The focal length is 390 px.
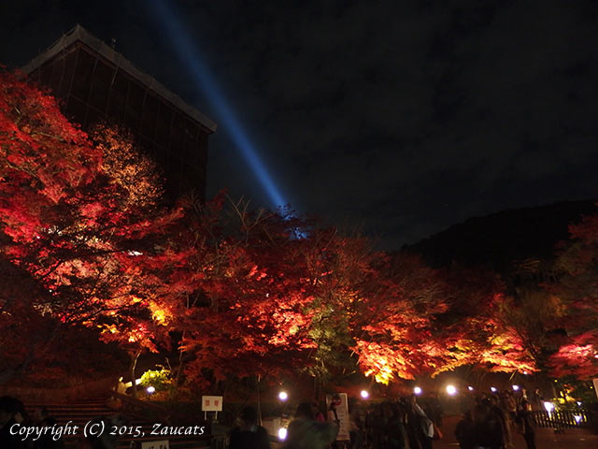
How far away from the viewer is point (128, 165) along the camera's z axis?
20219 millimetres

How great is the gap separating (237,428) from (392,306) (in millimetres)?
15690

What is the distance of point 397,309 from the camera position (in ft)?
64.0

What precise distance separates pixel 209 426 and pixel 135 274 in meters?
5.77

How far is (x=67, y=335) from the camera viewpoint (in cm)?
1054

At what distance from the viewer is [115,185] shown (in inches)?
662

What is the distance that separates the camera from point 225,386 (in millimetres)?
17688

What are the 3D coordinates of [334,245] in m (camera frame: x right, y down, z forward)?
(1.78, 1.04, 19.39)

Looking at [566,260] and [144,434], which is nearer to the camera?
[144,434]

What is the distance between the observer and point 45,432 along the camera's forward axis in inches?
220

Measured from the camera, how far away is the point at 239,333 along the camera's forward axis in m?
14.2

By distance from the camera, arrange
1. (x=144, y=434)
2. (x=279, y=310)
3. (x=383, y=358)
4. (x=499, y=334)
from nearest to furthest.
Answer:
1. (x=144, y=434)
2. (x=279, y=310)
3. (x=383, y=358)
4. (x=499, y=334)

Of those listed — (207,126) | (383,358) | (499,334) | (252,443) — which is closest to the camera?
(252,443)

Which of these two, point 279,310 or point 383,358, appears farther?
point 383,358

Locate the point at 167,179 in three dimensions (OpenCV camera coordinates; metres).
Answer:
(-9.19, -3.17, 27.44)

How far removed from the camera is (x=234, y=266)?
1583cm

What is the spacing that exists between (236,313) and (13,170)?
1051 centimetres

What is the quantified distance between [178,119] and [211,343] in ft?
66.1

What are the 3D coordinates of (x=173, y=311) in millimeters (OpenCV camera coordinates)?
(-4872, 3350, 15195)

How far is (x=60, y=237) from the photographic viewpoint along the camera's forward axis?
9.06 meters

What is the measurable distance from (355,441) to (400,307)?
1231cm

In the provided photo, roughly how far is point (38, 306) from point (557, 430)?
767 inches

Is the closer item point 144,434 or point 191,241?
point 144,434
